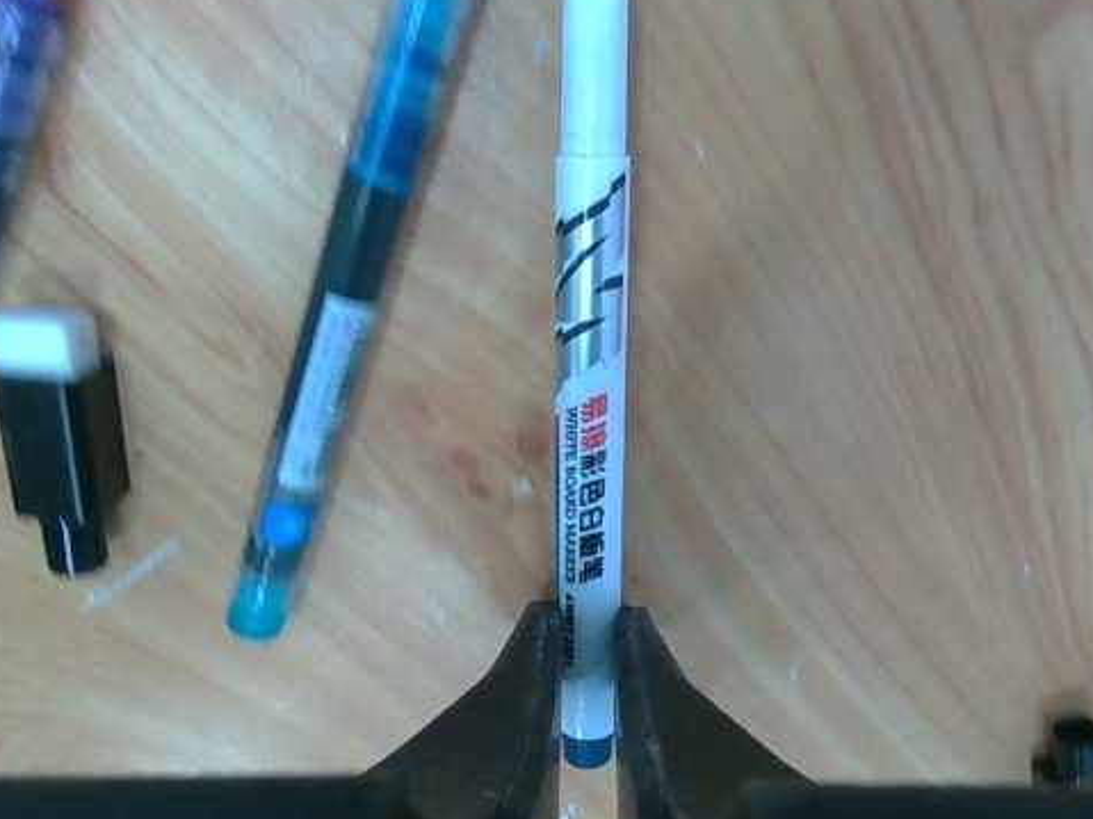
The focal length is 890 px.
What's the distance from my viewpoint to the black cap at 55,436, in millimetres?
Its depth is about 127 millimetres.

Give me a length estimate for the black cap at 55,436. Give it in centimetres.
close to 4.2 centimetres

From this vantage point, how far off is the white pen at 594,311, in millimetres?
Approximately 122 millimetres.

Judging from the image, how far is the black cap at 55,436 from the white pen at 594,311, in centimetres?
About 8.0 centimetres.

